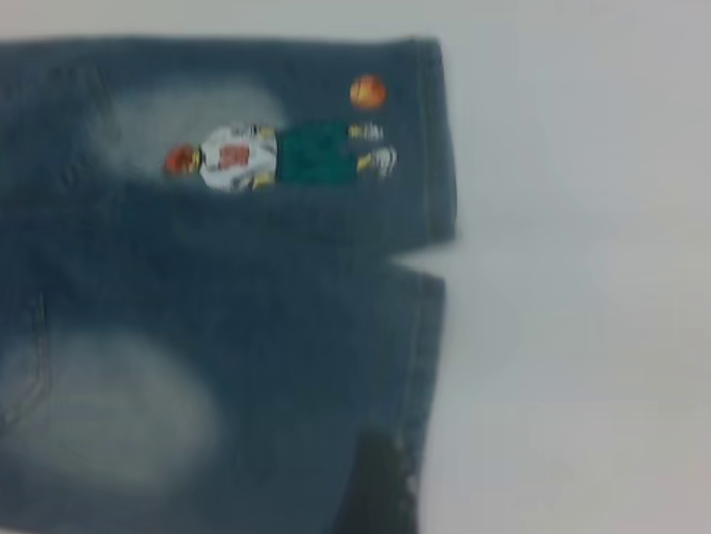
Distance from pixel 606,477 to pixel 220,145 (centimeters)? About 35.6 cm
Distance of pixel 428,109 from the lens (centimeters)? About 66.3 cm
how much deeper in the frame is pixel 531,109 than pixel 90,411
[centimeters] About 9.3 cm
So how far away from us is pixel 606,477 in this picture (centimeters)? About 51.2 cm
